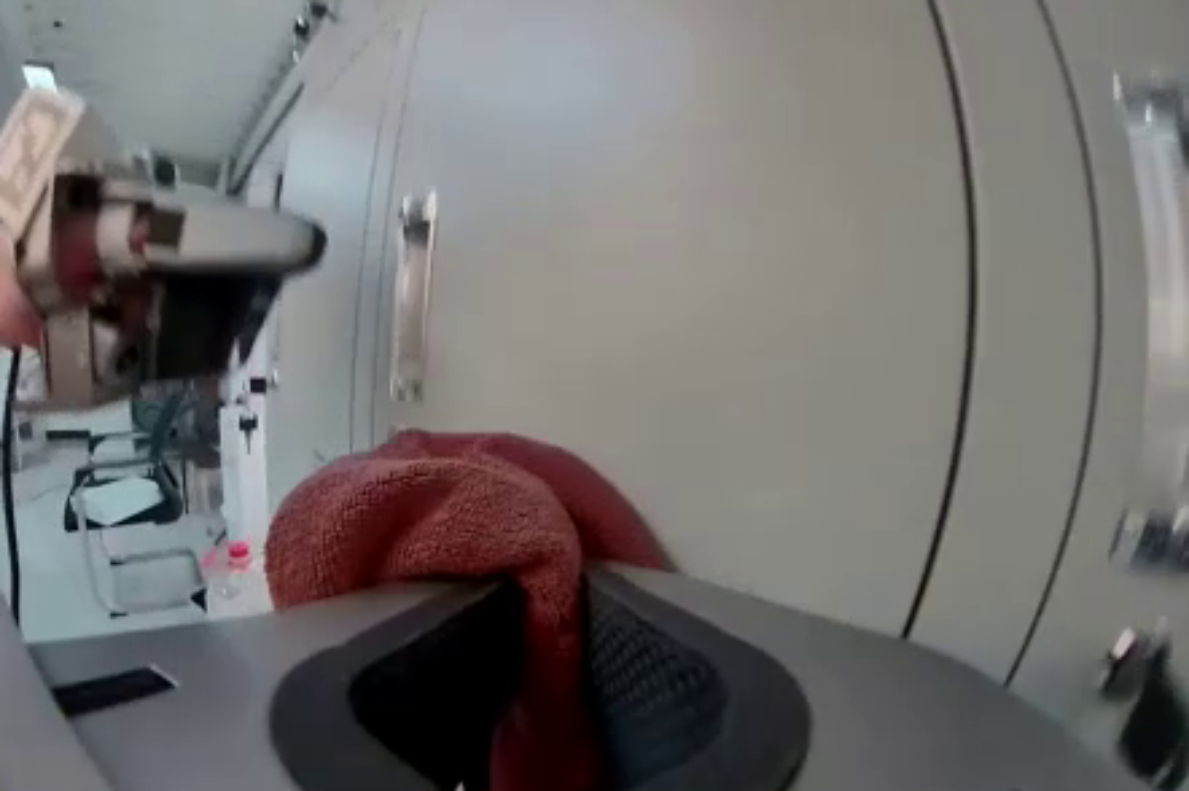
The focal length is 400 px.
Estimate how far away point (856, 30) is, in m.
0.08
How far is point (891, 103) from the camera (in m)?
0.07
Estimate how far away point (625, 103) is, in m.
0.13
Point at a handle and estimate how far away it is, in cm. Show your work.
Pixel: (407, 364)
Endpoints: (405, 399), (419, 198)
Apparent size = √((419 - 405)² + (399 - 198)²) = 201 px
Actual size ≈ 11.1 cm
Distance from the camera = focal length × actual size / apparent size = 400 × 11.1 / 201 = 22.1 cm
